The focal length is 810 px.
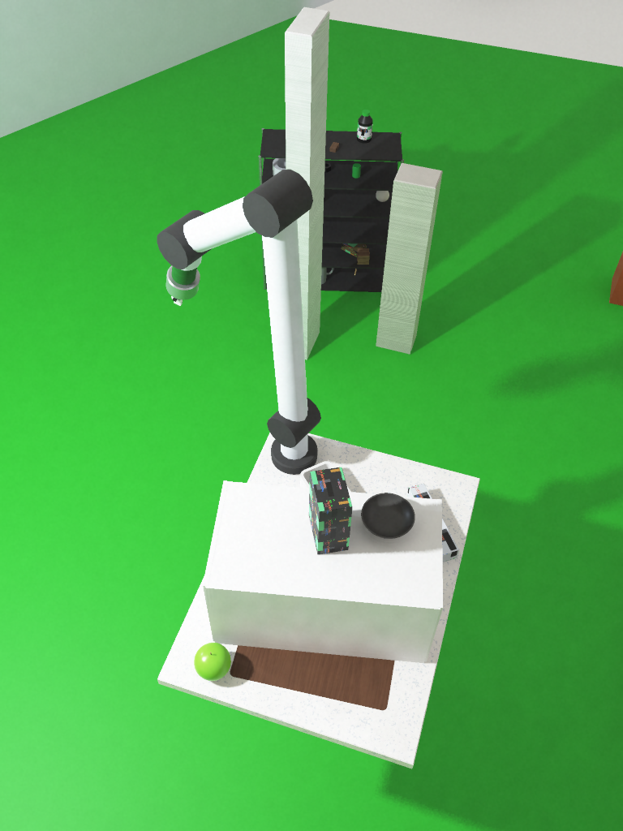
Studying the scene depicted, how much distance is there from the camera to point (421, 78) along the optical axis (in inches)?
193.83

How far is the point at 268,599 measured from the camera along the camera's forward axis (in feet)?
5.359

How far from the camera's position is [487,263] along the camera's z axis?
381.9cm

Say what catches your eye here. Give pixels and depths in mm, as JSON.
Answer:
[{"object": "bowl", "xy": [388, 515], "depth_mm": 1731}]

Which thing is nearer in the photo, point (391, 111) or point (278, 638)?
point (278, 638)

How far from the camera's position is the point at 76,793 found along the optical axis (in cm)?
230.1

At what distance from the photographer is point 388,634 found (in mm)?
1705

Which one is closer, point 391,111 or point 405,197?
point 405,197

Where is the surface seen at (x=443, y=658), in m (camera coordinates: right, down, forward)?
(0.420, 0.774, 2.572)

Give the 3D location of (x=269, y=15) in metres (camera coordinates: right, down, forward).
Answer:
(-0.273, -2.609, 5.273)

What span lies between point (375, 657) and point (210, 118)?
3651 millimetres

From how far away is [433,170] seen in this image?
112.47 inches

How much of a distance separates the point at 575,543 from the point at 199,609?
154.0 cm

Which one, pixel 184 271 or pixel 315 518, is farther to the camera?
pixel 184 271

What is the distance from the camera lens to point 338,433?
10.332ft

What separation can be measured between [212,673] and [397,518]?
1.688 ft

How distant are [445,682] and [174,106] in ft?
11.802

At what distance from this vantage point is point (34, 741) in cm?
239.1
